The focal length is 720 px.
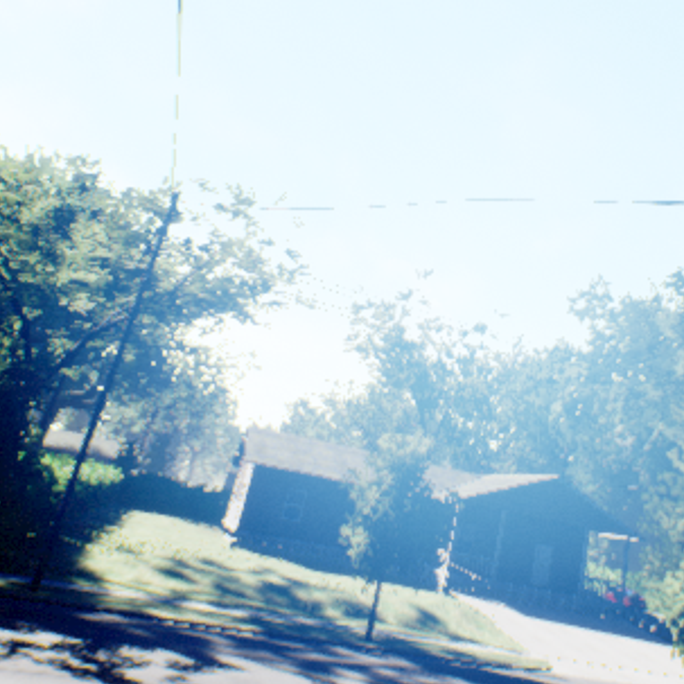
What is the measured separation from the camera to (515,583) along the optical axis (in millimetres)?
40019

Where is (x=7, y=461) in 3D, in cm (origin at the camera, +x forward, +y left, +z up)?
(2266, 883, -306)

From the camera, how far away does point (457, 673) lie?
2098cm

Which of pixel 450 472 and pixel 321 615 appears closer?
pixel 321 615

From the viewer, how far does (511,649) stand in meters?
26.6

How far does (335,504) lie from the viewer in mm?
41755

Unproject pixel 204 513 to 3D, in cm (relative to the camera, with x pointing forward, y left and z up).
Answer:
(6179, 979, -1289)

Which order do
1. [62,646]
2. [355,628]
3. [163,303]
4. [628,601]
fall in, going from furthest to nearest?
[628,601]
[163,303]
[355,628]
[62,646]

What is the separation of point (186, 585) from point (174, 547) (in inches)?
258

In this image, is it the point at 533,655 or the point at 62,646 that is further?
the point at 533,655

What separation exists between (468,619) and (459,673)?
379 inches

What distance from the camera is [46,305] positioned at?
83.1m

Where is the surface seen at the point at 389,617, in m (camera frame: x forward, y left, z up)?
(28.74, -2.19, -10.11)

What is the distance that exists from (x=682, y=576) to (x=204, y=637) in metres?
12.0

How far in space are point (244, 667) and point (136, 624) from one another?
4180mm

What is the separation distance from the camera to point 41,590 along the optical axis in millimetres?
22556

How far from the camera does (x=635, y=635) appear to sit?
3436 centimetres

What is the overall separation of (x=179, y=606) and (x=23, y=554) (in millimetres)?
7149

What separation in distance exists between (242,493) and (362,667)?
81.7ft

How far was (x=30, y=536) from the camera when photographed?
30.3 meters

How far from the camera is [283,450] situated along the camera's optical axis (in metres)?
43.2

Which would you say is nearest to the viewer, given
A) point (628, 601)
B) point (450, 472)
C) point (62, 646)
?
point (62, 646)
